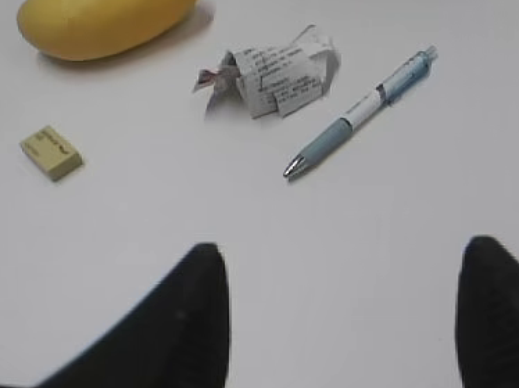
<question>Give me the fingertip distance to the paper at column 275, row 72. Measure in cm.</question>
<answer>Approximately 31cm.</answer>
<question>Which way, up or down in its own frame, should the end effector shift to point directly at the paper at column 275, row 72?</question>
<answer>Down.</answer>
